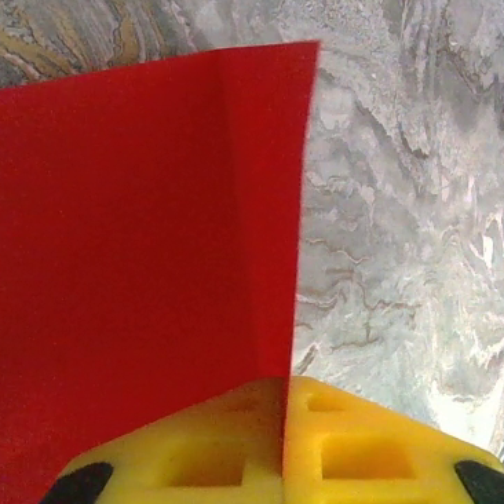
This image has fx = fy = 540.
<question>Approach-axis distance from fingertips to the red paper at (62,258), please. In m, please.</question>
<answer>It's 0.022 m.</answer>
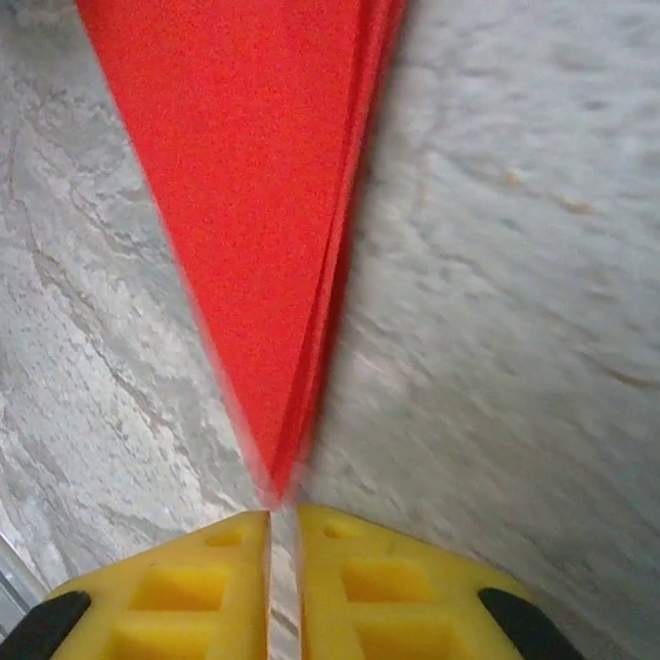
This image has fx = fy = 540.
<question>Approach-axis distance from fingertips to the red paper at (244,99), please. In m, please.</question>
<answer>It's 0.022 m.</answer>
